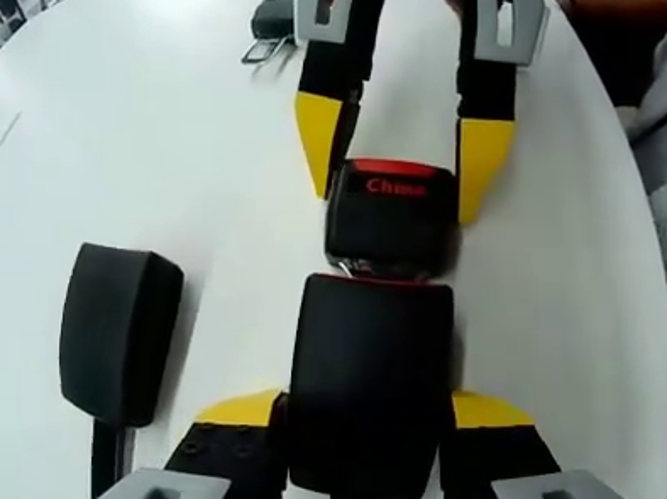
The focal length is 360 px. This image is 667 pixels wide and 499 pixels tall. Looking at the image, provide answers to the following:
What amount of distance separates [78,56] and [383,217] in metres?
0.382

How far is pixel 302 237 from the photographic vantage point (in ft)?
0.520

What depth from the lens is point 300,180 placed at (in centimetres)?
17.1

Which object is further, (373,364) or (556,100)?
(556,100)

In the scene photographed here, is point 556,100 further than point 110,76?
No

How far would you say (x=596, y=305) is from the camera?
0.129 metres

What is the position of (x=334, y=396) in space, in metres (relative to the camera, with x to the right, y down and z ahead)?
(0.000, 0.044, 0.100)

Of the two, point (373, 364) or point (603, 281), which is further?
point (603, 281)

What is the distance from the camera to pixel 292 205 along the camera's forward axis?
16.6 cm

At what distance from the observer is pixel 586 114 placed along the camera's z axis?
0.174 meters

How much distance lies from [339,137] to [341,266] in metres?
0.054

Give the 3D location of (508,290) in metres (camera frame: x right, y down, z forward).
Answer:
(0.073, 0.018, 0.138)

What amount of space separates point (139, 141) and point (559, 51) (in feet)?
1.006

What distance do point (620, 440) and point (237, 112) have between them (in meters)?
0.263

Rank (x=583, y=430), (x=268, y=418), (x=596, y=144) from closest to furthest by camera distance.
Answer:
(x=268, y=418)
(x=583, y=430)
(x=596, y=144)

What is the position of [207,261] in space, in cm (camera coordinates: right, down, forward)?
(-5.8, 0.6, 15.8)

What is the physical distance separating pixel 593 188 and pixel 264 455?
191mm

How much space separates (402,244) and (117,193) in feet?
0.537

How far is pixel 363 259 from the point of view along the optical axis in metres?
0.135

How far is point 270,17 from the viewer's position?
0.686 feet

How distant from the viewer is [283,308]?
0.146 m

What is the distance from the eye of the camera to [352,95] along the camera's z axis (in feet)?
0.460

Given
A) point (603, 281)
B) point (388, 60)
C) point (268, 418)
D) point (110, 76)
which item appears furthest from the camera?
point (110, 76)
